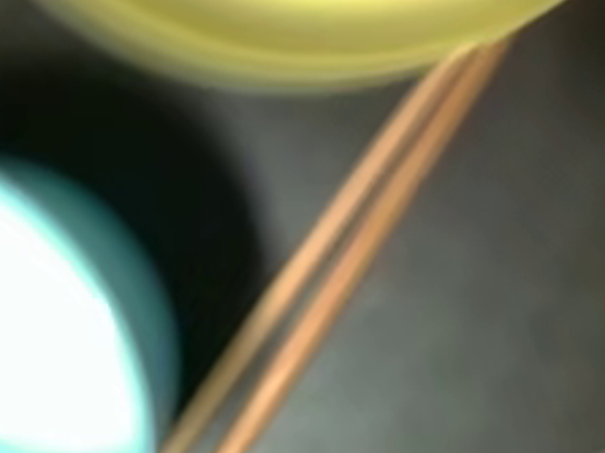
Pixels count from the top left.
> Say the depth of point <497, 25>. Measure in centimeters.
~19.0 cm
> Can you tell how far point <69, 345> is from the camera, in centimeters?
~23.7 cm
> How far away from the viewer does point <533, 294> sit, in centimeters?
~20.7 cm
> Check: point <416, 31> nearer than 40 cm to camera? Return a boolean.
True
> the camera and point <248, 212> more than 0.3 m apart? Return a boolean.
False
